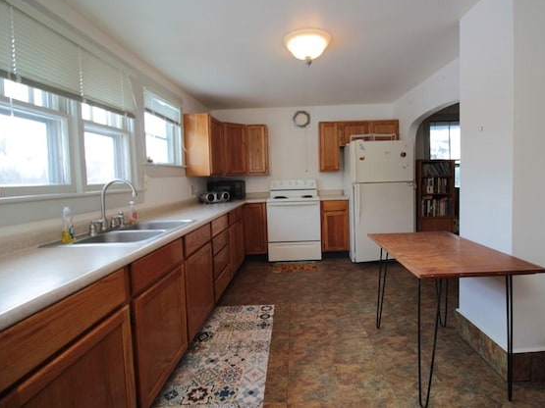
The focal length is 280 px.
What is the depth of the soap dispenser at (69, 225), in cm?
159.8
